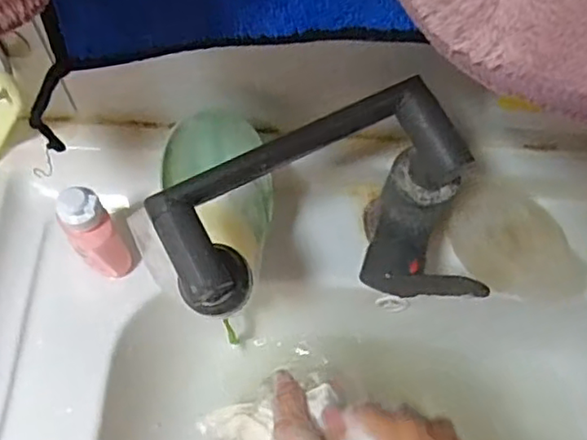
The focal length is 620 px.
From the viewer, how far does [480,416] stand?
0.575 m

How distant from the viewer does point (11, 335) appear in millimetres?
485

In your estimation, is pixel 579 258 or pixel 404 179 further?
pixel 579 258

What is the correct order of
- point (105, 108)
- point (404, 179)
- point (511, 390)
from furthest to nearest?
1. point (511, 390)
2. point (105, 108)
3. point (404, 179)

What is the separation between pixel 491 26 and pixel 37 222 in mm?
445

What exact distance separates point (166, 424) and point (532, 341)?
1.093ft

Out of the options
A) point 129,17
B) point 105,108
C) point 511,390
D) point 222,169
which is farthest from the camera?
point 511,390

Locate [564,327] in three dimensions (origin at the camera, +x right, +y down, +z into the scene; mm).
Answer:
(239, 95, 564)

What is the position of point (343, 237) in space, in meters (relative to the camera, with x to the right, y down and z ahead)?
(0.044, 0.016, 0.558)

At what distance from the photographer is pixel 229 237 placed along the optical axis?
0.470m

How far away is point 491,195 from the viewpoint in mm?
509

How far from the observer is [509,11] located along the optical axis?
0.156 metres

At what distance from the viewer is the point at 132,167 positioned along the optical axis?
532 mm

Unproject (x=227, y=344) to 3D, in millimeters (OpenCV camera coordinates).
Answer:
(-63, 119, 592)

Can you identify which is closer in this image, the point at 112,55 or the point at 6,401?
the point at 112,55

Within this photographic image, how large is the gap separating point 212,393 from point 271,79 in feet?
0.963

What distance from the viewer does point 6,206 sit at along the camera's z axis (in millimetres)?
503

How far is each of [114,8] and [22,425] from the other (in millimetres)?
358

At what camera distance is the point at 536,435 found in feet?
1.841

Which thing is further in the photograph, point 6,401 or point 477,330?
point 477,330

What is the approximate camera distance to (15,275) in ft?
1.632

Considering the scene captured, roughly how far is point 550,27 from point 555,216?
42.8cm

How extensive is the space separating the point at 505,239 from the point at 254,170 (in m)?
0.247
